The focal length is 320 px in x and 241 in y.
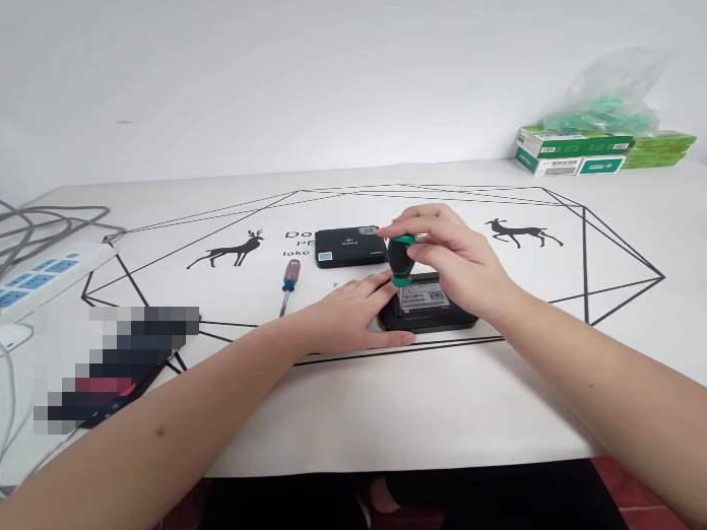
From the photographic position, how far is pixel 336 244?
19.41 inches

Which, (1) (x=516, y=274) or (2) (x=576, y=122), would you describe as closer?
(1) (x=516, y=274)

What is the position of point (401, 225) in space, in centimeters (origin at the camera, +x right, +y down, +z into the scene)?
(3.9, -4.3, 25.6)

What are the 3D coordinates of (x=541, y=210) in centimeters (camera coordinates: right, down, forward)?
(34.7, -13.3, 57.7)

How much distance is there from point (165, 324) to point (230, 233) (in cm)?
25.3

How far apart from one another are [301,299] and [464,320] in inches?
8.14

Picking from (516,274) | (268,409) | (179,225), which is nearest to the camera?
(268,409)

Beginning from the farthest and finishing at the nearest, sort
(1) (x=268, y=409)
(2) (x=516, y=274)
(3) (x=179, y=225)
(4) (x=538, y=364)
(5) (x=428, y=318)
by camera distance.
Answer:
(3) (x=179, y=225) > (2) (x=516, y=274) > (5) (x=428, y=318) > (1) (x=268, y=409) > (4) (x=538, y=364)

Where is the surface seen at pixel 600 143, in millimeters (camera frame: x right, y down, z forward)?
(517, -336, 651)

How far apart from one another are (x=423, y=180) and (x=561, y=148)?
0.964ft

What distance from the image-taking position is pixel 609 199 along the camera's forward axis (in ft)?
1.933

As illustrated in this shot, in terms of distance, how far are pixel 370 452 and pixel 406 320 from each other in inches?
6.37

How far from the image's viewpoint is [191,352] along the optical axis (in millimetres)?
370

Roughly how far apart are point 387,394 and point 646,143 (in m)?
0.858

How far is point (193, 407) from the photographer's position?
25.5 centimetres

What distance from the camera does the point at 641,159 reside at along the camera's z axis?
68.8cm

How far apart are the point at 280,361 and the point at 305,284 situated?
0.576 feet

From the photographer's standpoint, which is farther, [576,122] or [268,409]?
[576,122]

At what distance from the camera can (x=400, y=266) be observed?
0.298 metres

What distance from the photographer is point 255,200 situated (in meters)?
0.708

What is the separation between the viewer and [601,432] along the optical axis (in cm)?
23.7

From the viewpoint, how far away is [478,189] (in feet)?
2.142
